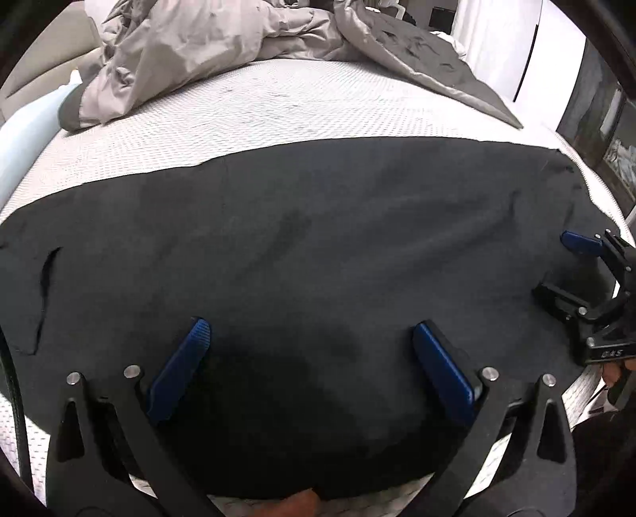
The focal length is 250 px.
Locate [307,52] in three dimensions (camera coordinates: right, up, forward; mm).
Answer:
(-18, 640, 602)

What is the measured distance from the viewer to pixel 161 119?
34.5 centimetres

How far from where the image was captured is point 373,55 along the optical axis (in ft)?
1.641

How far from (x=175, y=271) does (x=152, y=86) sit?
456mm

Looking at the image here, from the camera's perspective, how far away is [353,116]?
14.41 inches

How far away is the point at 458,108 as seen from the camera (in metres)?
0.476

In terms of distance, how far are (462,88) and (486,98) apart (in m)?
0.117

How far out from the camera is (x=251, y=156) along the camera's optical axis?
214mm

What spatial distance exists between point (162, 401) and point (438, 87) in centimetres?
73.7

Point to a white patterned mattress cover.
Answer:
[278,107]

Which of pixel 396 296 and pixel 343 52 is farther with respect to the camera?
pixel 343 52

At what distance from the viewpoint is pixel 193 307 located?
0.129m

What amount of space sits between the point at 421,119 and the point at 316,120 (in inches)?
8.64

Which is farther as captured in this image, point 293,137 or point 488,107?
point 488,107

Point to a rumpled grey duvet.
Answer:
[207,44]

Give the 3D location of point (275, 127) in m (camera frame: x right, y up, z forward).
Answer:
(-0.055, 0.178, 0.320)

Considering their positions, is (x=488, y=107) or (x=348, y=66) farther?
(x=348, y=66)

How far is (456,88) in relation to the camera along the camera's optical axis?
1.571ft

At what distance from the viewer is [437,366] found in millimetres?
85
